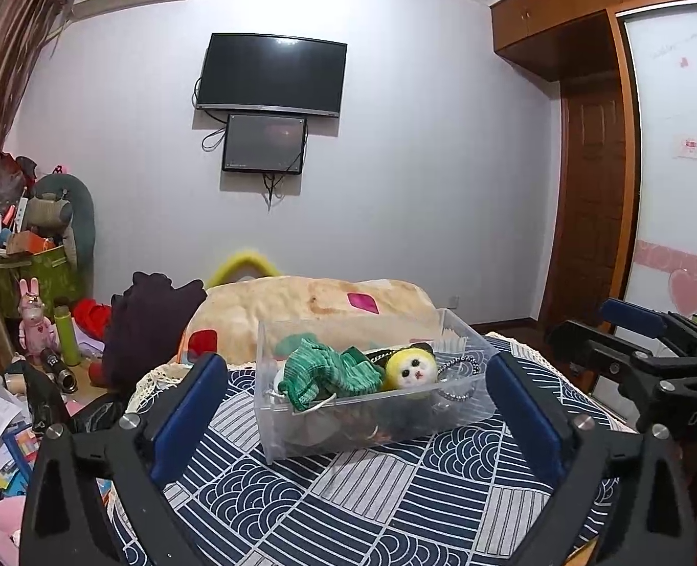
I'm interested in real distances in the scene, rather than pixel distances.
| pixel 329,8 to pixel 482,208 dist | 1.59 m |
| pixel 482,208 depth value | 1.90 m |
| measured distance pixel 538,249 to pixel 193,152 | 2.46 m |
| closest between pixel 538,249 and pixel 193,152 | pixel 193,152 |
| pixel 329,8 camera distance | 1.28 m |
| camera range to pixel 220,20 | 1.15 m |
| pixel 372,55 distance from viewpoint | 1.43 m |
